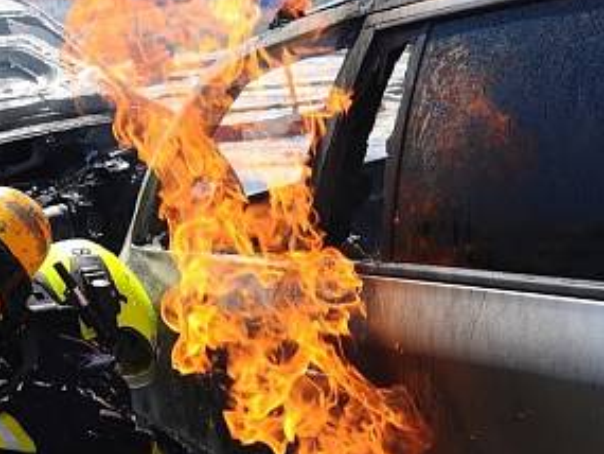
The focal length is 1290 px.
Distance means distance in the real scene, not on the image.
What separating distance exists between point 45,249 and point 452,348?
1.07 meters

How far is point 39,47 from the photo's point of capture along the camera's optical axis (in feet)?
29.5

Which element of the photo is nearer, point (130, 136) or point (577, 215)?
point (577, 215)

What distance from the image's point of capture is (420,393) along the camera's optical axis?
8.45ft

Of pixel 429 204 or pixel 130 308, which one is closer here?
pixel 429 204

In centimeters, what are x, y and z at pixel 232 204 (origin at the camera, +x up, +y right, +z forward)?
(6, -18, 340)

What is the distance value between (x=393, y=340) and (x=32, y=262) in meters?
0.88

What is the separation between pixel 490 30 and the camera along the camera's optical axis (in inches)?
102

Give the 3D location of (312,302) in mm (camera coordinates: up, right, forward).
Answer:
(-169, 24, 2880)

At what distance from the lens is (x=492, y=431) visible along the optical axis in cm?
239

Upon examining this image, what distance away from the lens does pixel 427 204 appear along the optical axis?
2661 millimetres

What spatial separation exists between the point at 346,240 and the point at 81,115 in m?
4.84

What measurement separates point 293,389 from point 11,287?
68 centimetres

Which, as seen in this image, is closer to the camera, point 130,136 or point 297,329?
point 297,329

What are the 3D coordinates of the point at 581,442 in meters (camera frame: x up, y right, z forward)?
(-0.37, 0.48, 2.18)

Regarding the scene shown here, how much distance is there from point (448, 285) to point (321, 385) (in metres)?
0.46

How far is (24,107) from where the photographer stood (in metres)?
7.43

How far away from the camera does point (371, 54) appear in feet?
9.67

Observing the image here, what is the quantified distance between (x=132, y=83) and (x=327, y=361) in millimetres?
3381

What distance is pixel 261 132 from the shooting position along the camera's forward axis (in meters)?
3.68

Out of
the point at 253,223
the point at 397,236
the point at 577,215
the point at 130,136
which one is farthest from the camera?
the point at 130,136

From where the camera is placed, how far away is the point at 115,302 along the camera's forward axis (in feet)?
10.7

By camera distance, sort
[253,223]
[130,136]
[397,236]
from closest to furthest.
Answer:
[397,236] → [253,223] → [130,136]
